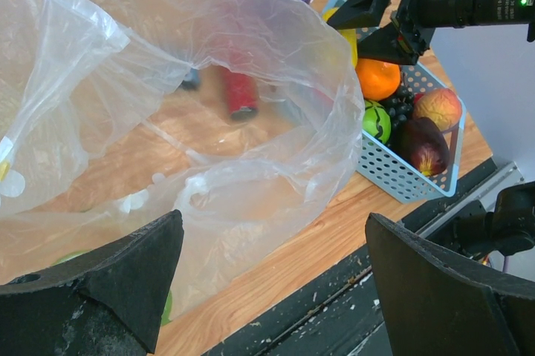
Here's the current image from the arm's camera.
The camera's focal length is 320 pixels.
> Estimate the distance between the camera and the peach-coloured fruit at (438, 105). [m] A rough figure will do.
0.46
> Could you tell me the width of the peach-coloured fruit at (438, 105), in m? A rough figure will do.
0.06
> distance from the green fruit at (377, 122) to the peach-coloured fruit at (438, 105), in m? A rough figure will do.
0.10
